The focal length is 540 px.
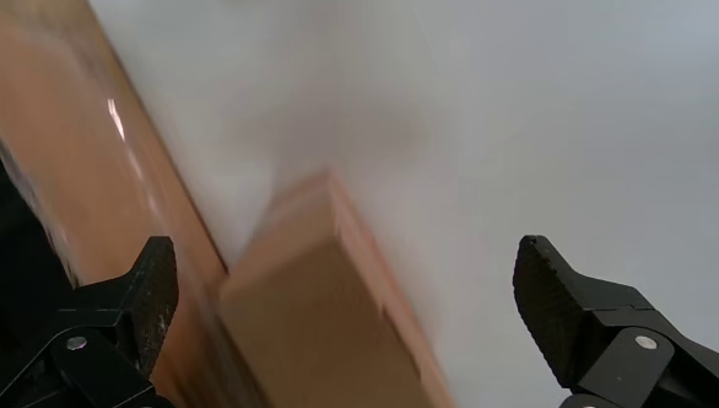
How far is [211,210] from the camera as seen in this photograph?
14.56 inches

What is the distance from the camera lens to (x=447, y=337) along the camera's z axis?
431 mm

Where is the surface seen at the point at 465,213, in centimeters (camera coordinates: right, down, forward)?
(7.6, 0.7, 40.2)

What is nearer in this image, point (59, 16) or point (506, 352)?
point (59, 16)

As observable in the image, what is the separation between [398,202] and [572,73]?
5.78 inches

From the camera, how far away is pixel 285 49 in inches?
13.85

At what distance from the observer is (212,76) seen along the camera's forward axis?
34.9cm

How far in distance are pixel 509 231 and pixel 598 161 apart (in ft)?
0.259

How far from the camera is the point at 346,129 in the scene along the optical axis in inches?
14.66

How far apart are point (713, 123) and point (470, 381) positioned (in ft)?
0.857

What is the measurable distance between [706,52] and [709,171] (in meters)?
0.086

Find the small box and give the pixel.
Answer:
[334, 353]

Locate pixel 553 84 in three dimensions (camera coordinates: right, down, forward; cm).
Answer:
(13.2, -8.2, 38.5)

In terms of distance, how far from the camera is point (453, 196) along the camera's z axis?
0.397 metres

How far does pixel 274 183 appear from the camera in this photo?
1.226ft

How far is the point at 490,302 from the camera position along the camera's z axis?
426 mm
